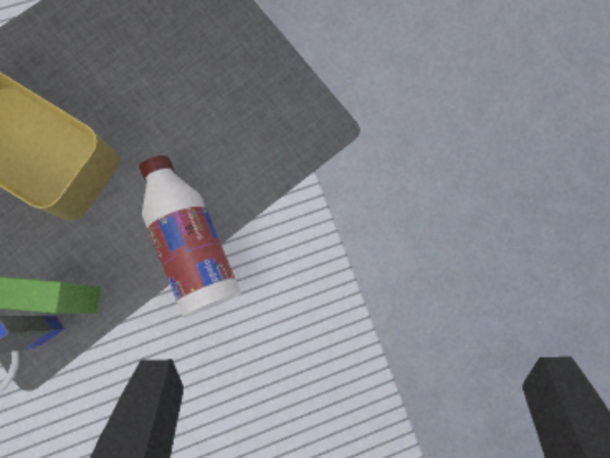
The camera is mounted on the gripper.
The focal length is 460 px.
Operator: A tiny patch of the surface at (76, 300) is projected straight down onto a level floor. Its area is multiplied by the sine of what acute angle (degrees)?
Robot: 0
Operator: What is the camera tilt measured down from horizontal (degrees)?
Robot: 79
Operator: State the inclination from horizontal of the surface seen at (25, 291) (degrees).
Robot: 0
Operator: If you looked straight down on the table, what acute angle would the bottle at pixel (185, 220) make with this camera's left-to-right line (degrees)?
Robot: 67
